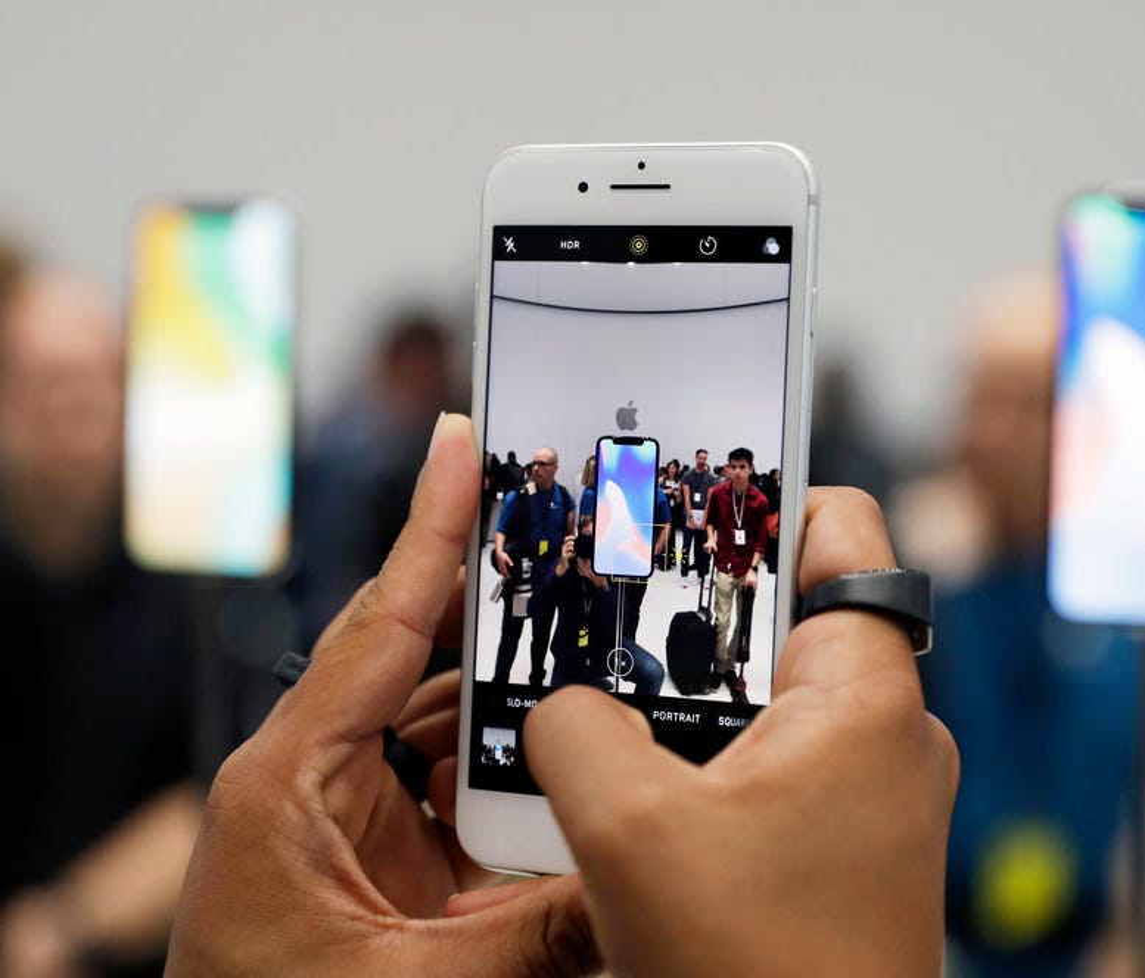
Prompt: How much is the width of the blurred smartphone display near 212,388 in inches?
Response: 2.4 in

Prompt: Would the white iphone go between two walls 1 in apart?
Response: nope

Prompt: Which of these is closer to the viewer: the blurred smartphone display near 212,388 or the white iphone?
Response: the white iphone

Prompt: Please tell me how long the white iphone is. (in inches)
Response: 6.2 in

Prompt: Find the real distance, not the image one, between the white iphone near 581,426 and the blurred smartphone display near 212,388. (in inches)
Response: 13.5 in

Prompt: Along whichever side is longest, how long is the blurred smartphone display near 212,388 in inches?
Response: 5.4 in

